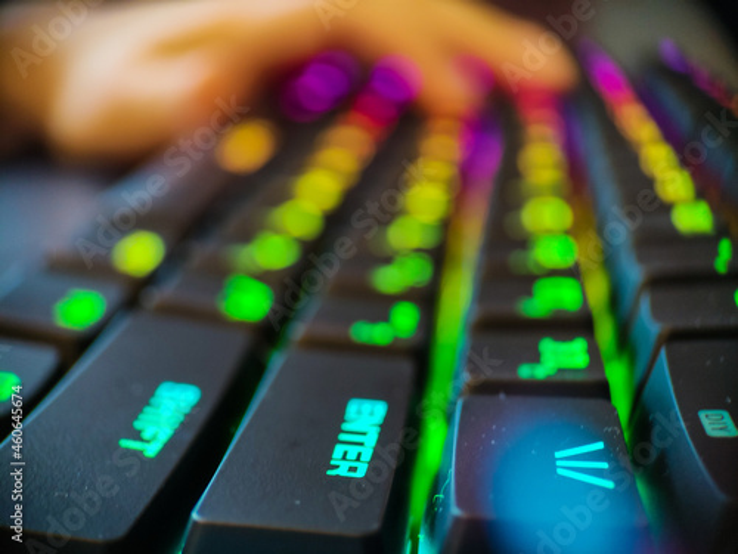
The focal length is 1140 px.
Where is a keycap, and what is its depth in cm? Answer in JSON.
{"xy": [533, 364], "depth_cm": 12.3}
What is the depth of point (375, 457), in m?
0.113
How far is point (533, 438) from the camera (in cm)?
11.4
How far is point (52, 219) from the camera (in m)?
0.159
